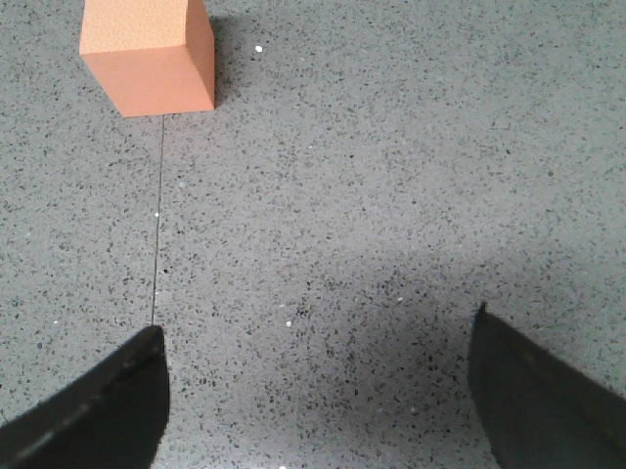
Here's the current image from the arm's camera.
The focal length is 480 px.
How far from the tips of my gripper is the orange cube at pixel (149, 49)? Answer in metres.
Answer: Close to 0.214 metres.
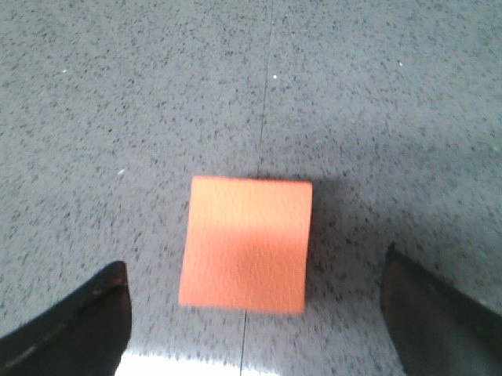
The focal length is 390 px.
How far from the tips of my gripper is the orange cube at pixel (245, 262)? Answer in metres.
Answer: Close to 0.066 metres.
